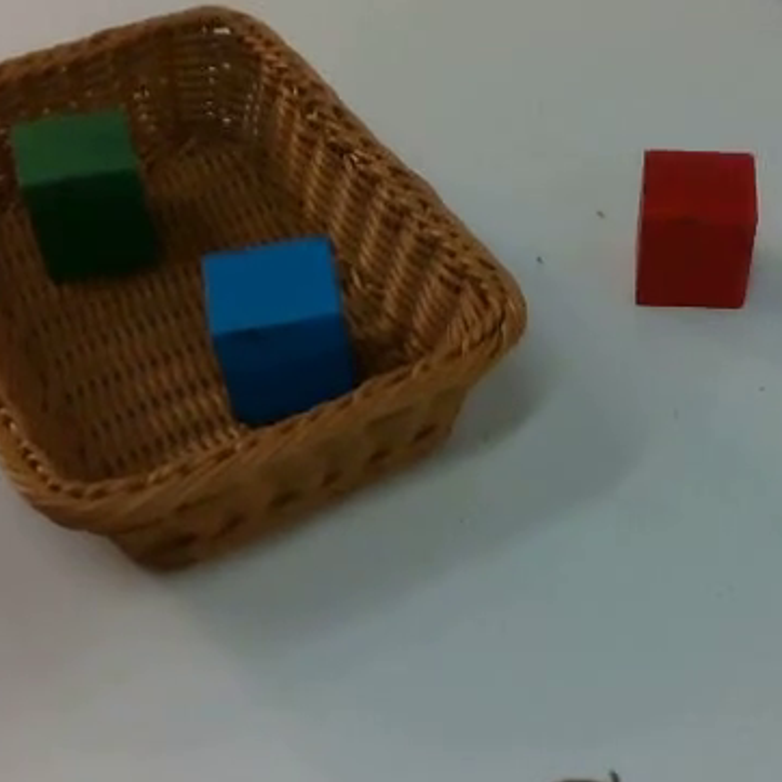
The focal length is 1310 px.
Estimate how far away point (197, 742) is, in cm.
44.5
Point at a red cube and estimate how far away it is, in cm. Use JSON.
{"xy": [694, 225], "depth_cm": 55.6}
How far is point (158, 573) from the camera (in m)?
0.492
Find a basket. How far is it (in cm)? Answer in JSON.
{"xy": [472, 307], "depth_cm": 50.8}
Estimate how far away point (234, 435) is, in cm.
52.4
